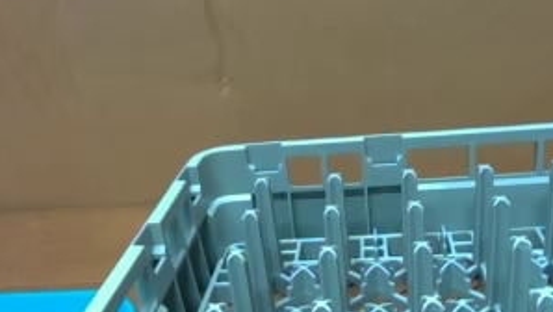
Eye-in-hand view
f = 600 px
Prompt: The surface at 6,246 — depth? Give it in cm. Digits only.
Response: 61.4

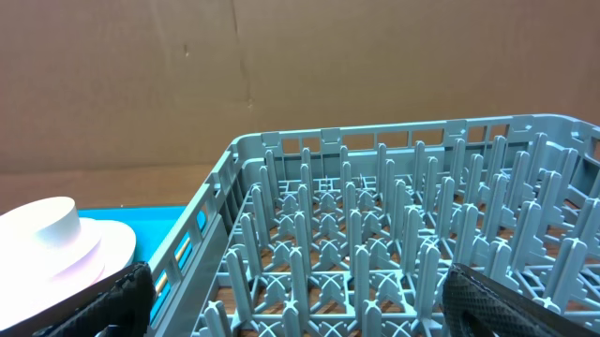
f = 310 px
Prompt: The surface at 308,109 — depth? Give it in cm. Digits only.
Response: 58.8

